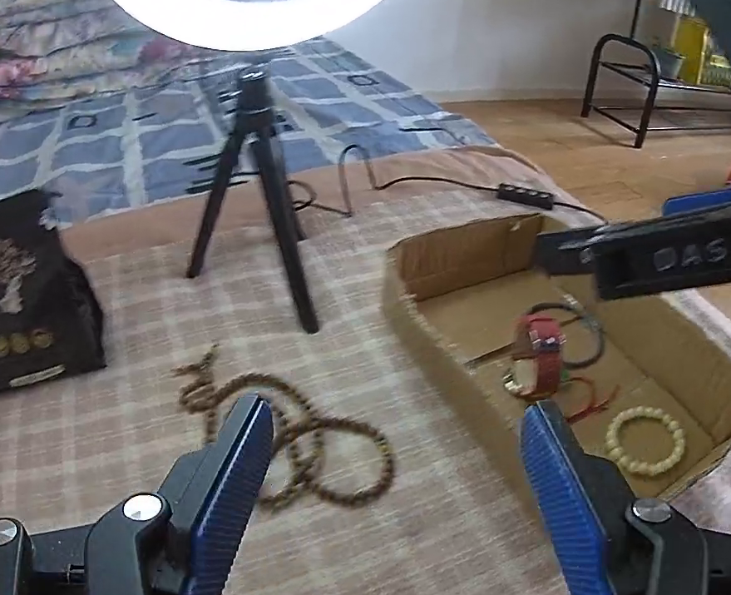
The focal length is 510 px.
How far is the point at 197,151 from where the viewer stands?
0.712 meters

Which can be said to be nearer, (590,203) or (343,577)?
(343,577)

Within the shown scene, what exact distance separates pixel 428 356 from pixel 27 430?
0.297m

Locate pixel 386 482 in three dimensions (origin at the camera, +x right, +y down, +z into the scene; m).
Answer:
(0.012, 0.112, 0.297)

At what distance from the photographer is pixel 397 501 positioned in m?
0.287

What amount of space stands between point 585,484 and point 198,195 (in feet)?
1.825

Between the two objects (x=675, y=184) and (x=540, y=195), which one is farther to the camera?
(x=675, y=184)

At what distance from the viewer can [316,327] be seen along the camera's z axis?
40.7 cm

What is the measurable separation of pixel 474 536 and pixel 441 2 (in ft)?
5.949

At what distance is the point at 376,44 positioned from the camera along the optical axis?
5.390 feet

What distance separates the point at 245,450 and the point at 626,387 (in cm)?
33.3

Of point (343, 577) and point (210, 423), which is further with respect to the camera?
point (210, 423)

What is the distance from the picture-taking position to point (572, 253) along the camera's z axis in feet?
0.613

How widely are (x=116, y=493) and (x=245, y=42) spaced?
0.988 feet

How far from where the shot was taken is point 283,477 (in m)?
0.299

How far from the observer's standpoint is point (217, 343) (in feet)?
1.274

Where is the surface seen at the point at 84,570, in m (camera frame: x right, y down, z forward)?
(-0.047, 0.045, 0.067)

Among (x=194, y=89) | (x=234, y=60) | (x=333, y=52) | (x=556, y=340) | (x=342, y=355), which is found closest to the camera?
(x=556, y=340)

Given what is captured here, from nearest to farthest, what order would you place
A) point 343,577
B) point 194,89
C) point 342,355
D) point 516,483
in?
point 343,577 < point 516,483 < point 342,355 < point 194,89

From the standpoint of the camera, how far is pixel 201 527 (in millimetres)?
78

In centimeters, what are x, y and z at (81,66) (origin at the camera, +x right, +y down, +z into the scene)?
(-61.1, -48.0, 88.6)

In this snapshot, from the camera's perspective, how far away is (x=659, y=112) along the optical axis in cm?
199.5

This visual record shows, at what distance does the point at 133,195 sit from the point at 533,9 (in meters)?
1.806
